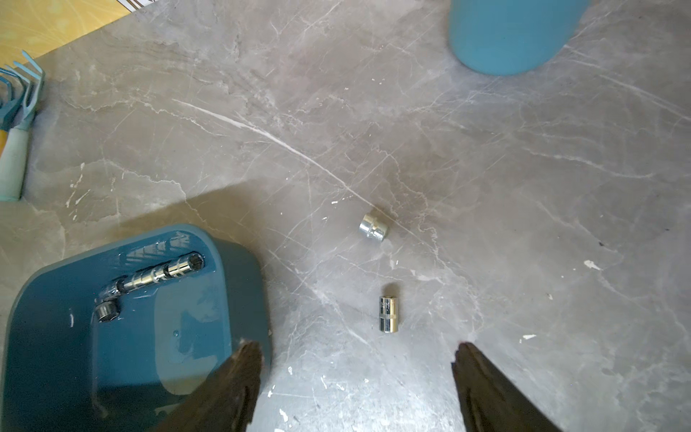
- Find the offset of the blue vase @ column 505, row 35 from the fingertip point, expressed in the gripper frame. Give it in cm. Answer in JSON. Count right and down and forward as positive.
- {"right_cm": 11.5, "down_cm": -12.1, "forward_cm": 15.9}
